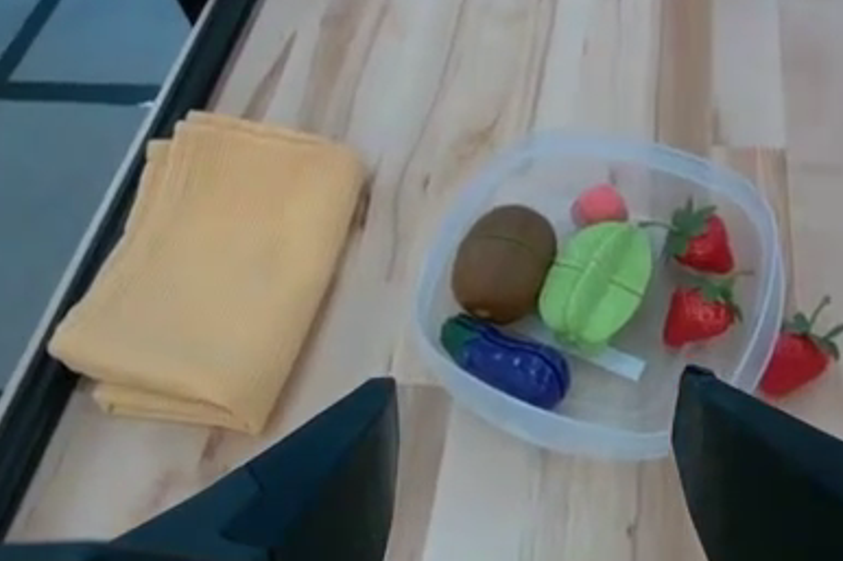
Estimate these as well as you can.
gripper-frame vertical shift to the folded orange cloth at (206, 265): Down: 7.6 centimeters
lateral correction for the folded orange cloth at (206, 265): Left
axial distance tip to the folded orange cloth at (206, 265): 29.3 centimeters
